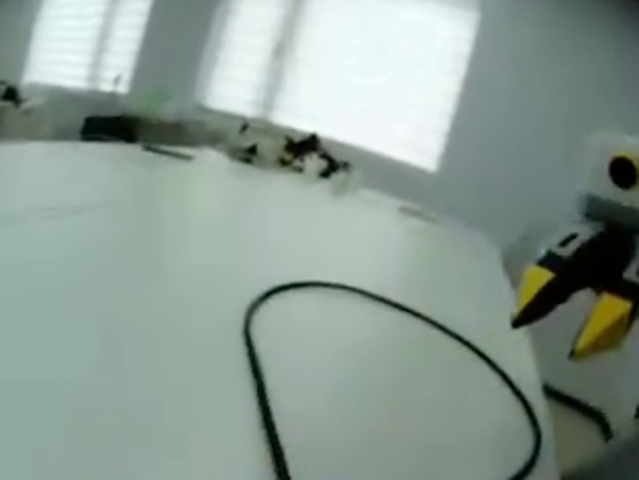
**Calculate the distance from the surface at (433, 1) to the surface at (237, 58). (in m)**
About 1.289 metres.

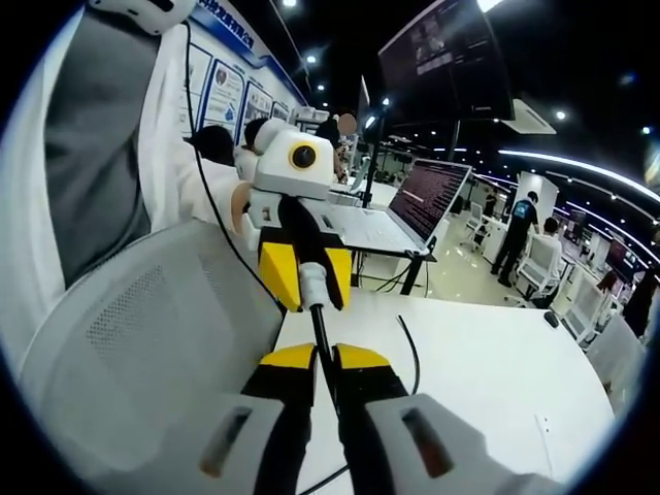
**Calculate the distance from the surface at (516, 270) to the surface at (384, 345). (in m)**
About 3.678 metres.

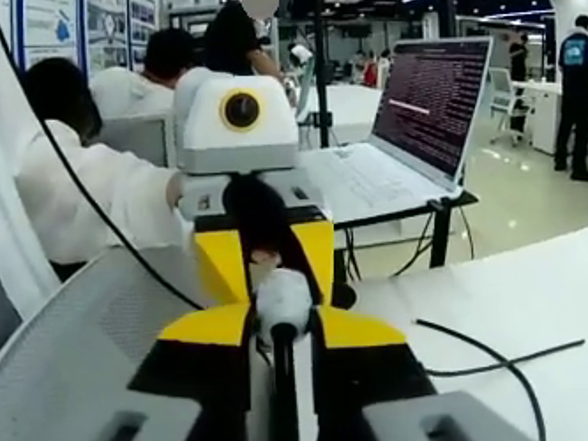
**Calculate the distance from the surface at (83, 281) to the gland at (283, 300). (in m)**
About 0.192 metres.

